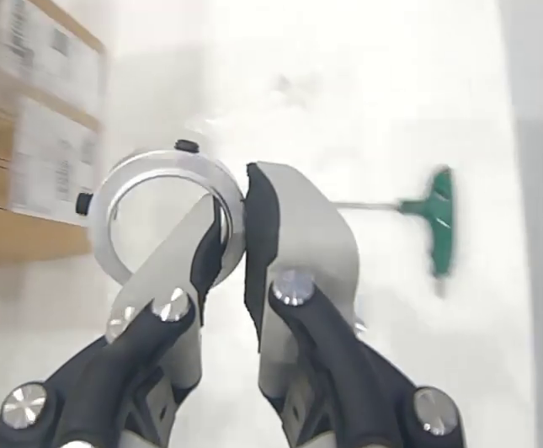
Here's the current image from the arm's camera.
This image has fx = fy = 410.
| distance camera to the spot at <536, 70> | 85.0 cm |
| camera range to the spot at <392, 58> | 32.4 cm |
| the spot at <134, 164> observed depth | 11.5 cm |
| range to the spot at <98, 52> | 39.9 cm |
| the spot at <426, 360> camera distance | 29.1 cm |
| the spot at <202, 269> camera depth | 10.0 cm |
